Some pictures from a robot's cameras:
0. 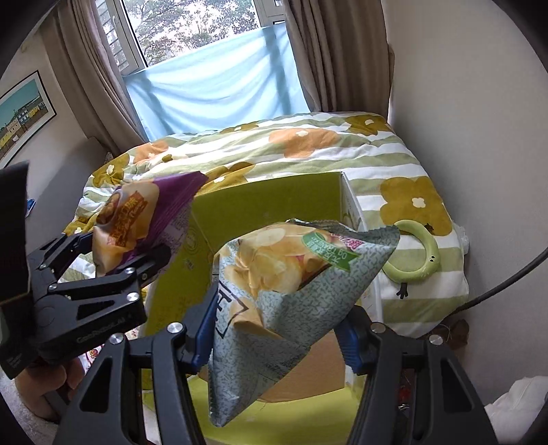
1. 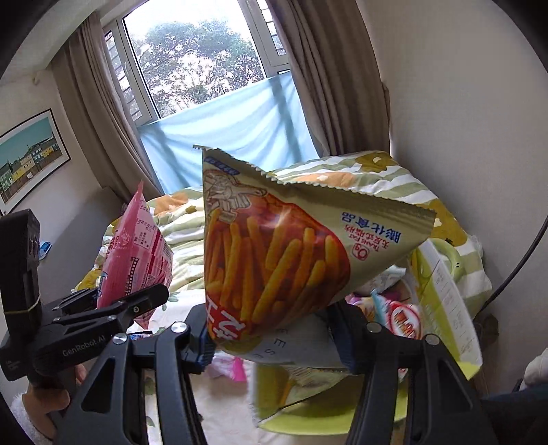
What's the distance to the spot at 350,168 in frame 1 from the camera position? 1.014 m
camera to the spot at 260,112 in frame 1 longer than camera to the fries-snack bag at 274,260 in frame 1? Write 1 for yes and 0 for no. 1
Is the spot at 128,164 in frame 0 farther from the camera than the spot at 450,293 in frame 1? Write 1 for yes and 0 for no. 1
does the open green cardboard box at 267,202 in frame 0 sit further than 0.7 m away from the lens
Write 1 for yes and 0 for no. 0
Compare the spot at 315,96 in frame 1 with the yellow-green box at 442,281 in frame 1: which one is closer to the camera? the yellow-green box at 442,281 in frame 1
